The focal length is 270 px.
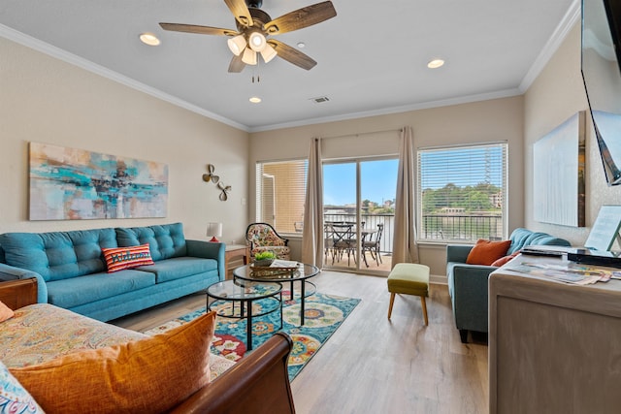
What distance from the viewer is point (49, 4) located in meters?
2.17

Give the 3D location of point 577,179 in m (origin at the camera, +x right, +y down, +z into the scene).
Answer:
(2.16, -0.22, 2.21)

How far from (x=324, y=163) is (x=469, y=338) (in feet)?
11.6

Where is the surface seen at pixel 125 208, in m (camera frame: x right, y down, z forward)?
(-2.34, 0.02, 3.45)

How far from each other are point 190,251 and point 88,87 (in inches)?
89.2

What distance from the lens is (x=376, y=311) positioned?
9.93 feet

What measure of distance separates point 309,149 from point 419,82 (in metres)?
2.19

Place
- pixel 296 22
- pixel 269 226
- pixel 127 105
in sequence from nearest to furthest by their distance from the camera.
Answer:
pixel 296 22 < pixel 127 105 < pixel 269 226

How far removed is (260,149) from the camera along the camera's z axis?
18.3ft

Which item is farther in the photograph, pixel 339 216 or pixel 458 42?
pixel 339 216

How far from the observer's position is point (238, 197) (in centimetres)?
535

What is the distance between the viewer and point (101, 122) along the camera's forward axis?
10.6 feet

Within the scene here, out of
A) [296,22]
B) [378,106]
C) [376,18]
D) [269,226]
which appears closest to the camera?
[296,22]

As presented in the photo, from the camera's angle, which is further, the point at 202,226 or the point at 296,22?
the point at 202,226

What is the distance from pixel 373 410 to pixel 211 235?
3.32 metres

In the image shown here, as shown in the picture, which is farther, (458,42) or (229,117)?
(229,117)

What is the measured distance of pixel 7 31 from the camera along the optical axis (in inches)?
96.9

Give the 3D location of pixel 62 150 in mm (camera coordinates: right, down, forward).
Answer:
(-2611, -593, 2877)

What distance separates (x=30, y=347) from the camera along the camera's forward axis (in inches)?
52.6

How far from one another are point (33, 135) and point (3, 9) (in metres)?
1.04

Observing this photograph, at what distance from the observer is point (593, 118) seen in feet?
4.35

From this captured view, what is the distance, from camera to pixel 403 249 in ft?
14.0

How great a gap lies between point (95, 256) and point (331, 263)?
11.6 feet
